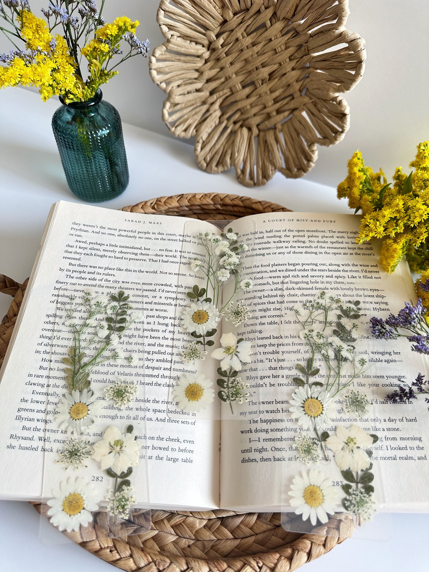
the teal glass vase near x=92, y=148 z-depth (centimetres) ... 49
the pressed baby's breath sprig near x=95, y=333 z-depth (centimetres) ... 41
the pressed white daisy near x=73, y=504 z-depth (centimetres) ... 36
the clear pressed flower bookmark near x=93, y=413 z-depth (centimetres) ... 38
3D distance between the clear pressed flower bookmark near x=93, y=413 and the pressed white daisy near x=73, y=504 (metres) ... 0.06
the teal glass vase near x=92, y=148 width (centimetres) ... 5
